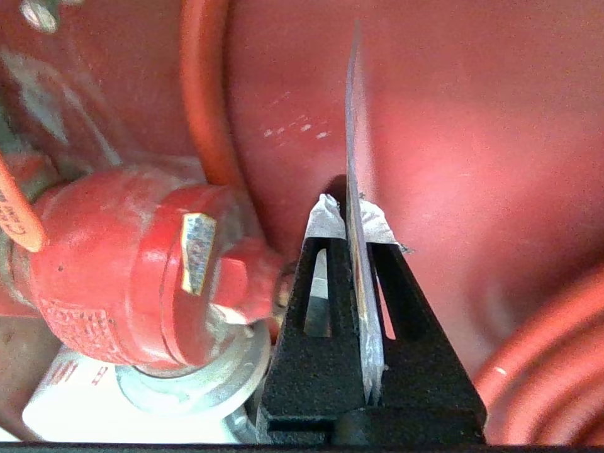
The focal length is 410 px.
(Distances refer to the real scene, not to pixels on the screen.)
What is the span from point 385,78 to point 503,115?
0.058 metres

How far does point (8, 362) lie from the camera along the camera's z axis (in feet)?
1.040

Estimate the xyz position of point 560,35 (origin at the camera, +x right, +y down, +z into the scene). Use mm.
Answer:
(105, -78, 162)

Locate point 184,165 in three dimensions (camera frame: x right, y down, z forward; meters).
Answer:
(-0.075, -0.039, 0.263)

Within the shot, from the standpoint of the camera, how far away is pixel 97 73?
0.799 ft

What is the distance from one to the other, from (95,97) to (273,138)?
0.117 meters

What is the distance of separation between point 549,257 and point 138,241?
217mm

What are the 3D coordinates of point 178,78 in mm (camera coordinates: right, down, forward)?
(-68, -82, 228)

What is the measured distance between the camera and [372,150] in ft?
0.720

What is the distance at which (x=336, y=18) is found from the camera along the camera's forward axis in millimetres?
183

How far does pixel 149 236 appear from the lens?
0.170m

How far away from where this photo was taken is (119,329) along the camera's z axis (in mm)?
176

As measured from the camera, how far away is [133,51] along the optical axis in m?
0.227

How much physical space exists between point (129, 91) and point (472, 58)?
190 millimetres

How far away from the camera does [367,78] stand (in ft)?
0.642

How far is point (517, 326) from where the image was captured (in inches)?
10.55

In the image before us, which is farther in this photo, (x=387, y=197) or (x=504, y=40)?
(x=387, y=197)

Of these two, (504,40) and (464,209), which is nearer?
(504,40)

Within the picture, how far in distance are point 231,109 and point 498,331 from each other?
22.9 centimetres

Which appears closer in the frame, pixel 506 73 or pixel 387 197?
pixel 506 73

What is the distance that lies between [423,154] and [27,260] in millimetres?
197
